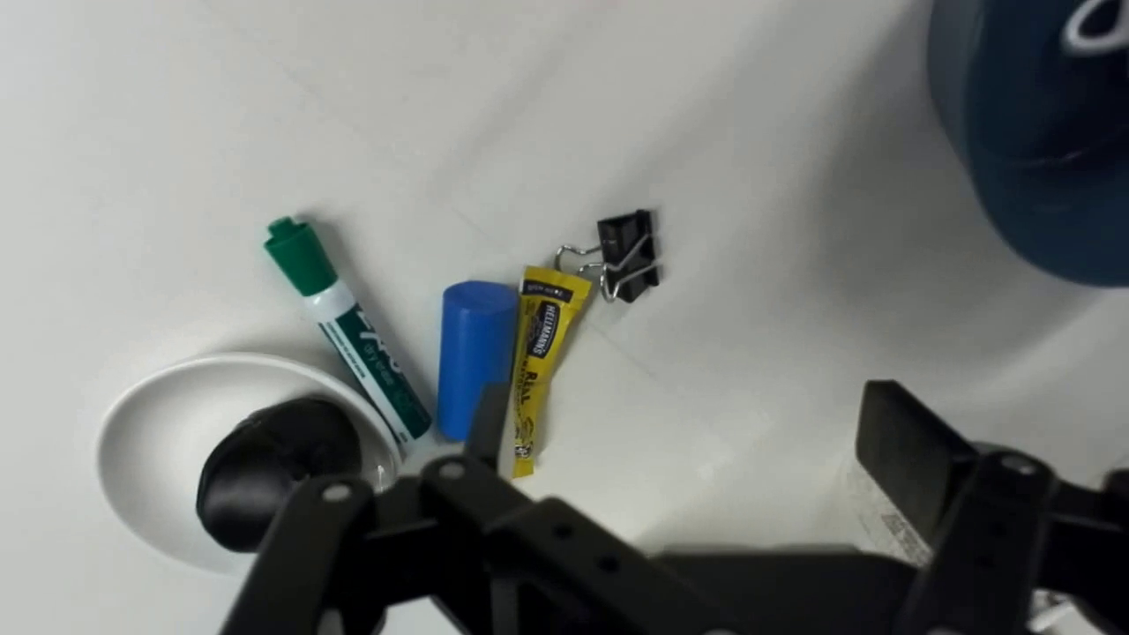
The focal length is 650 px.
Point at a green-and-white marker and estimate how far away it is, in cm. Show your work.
Location: (354, 339)
Edges: (277, 220), (418, 438)
Size in pixels = sqrt((418 - 277)^2 + (438 - 220)^2) = 260 px
Physical size: about 10.2 cm
Depth = focal length * physical size / size in pixels = 650 * 10.2 / 260 = 25.5 cm
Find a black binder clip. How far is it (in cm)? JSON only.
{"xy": [627, 255], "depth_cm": 25.2}
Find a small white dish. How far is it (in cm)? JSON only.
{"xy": [153, 441], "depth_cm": 26.1}
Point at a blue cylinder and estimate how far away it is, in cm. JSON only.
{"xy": [477, 352], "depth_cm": 24.2}
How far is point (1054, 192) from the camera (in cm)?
25.9
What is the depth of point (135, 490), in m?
0.264
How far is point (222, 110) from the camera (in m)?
0.219
